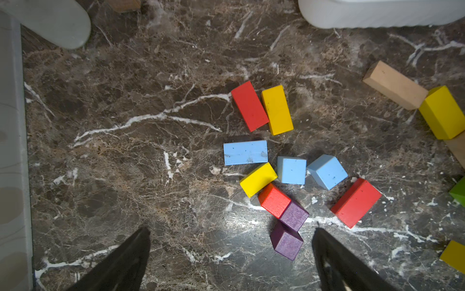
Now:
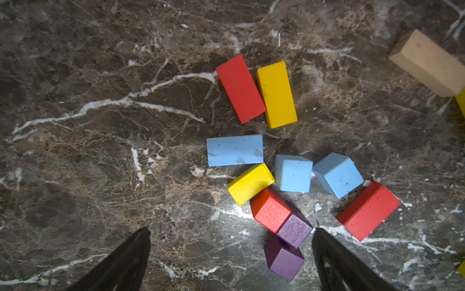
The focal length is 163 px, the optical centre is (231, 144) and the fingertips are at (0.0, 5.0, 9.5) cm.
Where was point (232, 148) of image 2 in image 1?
[243, 150]
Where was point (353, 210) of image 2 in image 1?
[343, 201]
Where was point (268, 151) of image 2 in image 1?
[271, 154]
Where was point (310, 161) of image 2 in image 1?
[304, 159]
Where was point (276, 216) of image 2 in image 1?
[279, 204]
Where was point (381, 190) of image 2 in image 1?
[364, 184]
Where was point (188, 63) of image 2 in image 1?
[209, 87]
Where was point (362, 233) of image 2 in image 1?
[352, 221]
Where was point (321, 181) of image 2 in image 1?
[315, 177]
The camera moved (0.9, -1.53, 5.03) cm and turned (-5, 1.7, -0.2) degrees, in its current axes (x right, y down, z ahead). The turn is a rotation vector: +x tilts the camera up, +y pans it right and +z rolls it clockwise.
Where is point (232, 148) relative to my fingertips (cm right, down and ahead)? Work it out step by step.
In image 1: (243, 150)
Lens distortion: small
Corrected for the turn = (243, 150) rotated by (5, -1.7, 0.2) degrees = (238, 136)
Parallax in y = 136 - 148 = -12 px
Pixels from centre = 136 - 144 = -8 px
Depth = (focal length · move down - pixels from centre · move ahead) / parallax = (163 · (-1.53) - (-8) · 5.03) / (-12) = (-249.39 - (-40.24)) / (-12) = -209.15 / (-12) = 17.4 cm
Right of the camera = (x - centre x) · depth / focal length = (232 - 231) · 17.4 / 163 = 0.1 cm
Down from the camera = (y - centre y) · depth / focal length = (148 - 144) · 17.4 / 163 = 0.4 cm
From the fingertips = (right, down, depth) - fingertips = (0.1, 0.4, 17.4) - (0.0, 5.0, 9.5) = (0.1, -4.6, 7.9) cm
Between the fingers? no
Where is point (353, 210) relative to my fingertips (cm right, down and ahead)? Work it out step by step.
In image 1: (343, 201)
Lens distortion: small
Corrected for the turn = (343, 201) rotated by (5, -1.7, 0.2) degrees = (333, 185)
Parallax in y = 185 - 210 = -25 px
Pixels from centre = 185 - 144 = 41 px
Depth = (focal length · move down - pixels from centre · move ahead) / parallax = (163 · (-1.53) - 41 · 5.03) / (-25) = (-249.39 - 206.23) / (-25) = -455.62 / (-25) = 18.2 cm
Right of the camera ≈ 13.8 cm
Down from the camera ≈ 6.9 cm
From the fingertips = (right, down, depth) - fingertips = (13.8, 6.9, 18.2) - (0.0, 5.0, 9.5) = (13.8, 1.9, 8.7) cm
Between the fingers? no
